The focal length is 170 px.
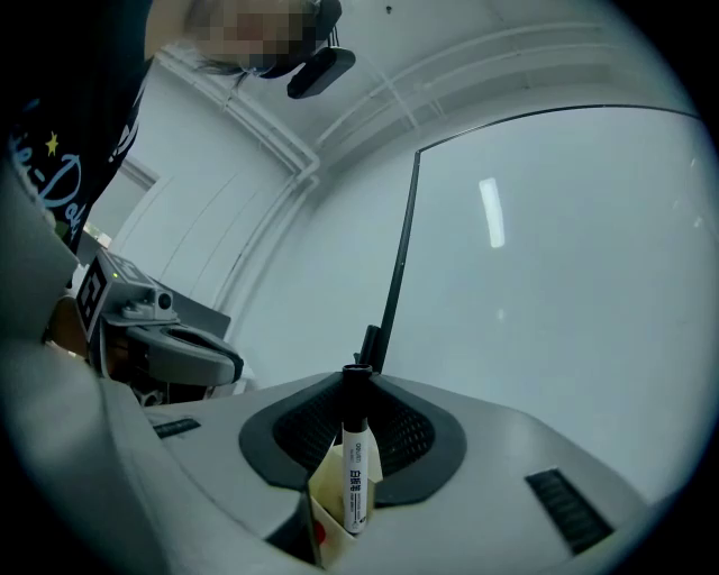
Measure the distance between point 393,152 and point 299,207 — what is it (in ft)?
3.383

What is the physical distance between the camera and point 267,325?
3.767 ft

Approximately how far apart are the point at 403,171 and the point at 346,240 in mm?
610

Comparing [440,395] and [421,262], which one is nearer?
[440,395]

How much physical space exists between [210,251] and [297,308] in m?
0.862

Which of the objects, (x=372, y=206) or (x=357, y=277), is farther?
(x=372, y=206)

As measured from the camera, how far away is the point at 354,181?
145.5 centimetres

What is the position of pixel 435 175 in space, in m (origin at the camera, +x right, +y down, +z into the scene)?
(0.158, -0.235, 0.306)

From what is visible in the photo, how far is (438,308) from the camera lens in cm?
19.5

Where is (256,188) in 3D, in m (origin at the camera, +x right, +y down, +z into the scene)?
(-0.959, -0.905, 1.288)

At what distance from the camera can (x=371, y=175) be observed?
49.98 inches

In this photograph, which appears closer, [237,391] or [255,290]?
[237,391]

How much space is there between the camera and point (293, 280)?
1224 mm

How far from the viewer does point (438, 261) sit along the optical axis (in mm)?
224

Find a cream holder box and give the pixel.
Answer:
(322, 509)

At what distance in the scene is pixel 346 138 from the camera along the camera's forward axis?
4.744 ft

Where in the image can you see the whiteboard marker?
(354, 463)

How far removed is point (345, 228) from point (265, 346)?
96.8 cm

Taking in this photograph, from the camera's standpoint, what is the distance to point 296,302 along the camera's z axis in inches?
41.24
